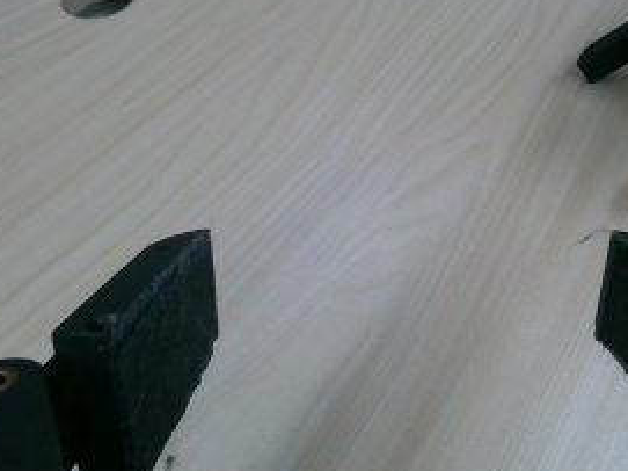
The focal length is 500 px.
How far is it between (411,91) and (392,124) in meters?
0.030

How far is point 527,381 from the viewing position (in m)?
0.202

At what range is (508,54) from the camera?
0.309 meters

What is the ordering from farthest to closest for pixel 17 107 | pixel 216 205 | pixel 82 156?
pixel 17 107, pixel 82 156, pixel 216 205

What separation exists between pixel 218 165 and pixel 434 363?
5.87 inches

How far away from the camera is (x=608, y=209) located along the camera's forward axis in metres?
0.244

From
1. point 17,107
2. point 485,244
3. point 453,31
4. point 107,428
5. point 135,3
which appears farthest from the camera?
point 135,3

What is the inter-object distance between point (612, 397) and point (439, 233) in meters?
0.103

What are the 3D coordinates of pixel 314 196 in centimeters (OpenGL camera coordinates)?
(0.1, 2.0, -25.8)

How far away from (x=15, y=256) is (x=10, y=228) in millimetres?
17

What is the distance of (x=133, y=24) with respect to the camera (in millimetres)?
337

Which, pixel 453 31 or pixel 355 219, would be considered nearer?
pixel 355 219

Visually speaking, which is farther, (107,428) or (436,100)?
(436,100)

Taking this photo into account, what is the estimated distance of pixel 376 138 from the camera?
27.6 cm

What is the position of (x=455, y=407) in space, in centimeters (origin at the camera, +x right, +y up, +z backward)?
(5.7, -6.9, -19.9)

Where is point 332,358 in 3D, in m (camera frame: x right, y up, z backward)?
(0.008, -0.052, -0.213)

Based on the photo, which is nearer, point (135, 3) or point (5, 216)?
point (5, 216)

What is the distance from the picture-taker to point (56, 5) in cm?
35.1

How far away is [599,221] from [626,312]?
183 millimetres

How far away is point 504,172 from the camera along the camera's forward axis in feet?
0.853

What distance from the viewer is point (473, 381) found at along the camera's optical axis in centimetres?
20.4

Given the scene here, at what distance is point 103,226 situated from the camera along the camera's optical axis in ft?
0.835

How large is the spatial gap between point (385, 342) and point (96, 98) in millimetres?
219
